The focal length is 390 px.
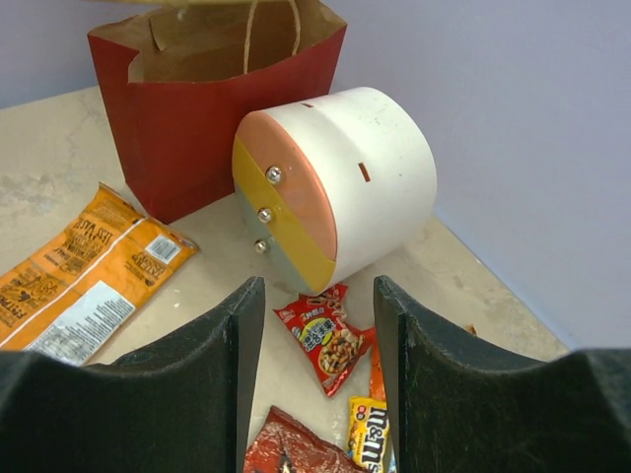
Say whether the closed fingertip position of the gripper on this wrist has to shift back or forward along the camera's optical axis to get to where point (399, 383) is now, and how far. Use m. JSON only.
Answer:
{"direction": "back", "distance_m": 0.050}

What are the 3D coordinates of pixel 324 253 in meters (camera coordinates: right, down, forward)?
(0.003, 0.013, 0.430)

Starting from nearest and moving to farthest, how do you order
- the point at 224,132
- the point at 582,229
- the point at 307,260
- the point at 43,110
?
1. the point at 307,260
2. the point at 224,132
3. the point at 582,229
4. the point at 43,110

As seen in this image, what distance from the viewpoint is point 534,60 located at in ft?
1.664

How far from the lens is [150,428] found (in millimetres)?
57

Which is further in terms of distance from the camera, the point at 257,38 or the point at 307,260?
the point at 257,38

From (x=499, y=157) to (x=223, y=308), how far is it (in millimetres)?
603

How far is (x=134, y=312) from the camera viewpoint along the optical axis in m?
0.522

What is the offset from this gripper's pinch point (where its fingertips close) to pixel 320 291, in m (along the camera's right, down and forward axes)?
(0.000, 0.046, 0.338)

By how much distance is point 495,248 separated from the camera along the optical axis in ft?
2.248

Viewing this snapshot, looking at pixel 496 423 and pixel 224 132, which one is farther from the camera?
pixel 224 132

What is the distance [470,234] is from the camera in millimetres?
711

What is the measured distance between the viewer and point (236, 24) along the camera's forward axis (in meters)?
0.545

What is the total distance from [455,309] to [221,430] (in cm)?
60.9

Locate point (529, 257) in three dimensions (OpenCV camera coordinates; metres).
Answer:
(0.346, 0.027, 0.640)

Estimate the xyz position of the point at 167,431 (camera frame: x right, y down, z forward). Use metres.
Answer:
(-0.025, 0.030, 0.061)

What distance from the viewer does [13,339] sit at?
453 mm

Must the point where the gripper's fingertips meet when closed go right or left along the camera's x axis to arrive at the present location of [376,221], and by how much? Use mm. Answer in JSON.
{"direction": "right", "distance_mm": 62}

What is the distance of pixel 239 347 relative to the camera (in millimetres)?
100

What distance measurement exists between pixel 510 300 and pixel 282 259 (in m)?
0.414

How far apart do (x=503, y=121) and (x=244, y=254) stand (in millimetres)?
444

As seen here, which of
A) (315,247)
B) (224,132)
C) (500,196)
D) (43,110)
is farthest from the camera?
(43,110)

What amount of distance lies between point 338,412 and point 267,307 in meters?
0.175

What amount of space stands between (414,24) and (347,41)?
0.162 metres

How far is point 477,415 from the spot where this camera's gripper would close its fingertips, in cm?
9.7

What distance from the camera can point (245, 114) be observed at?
48.7 cm
